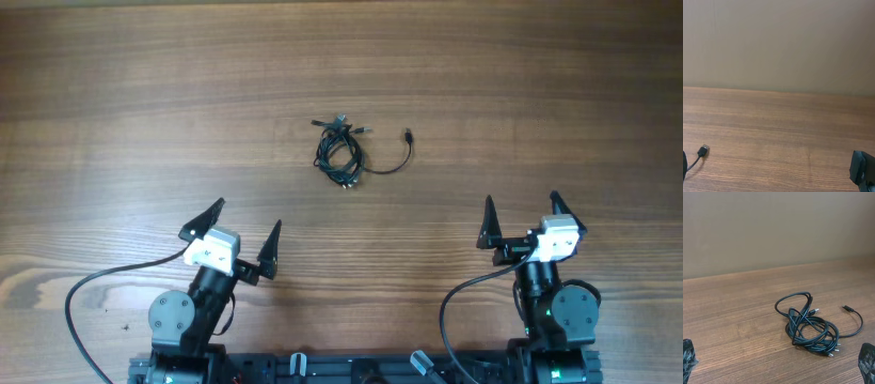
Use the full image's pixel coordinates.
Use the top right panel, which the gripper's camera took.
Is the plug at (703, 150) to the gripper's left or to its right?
left
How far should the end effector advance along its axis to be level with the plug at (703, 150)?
19.6 cm
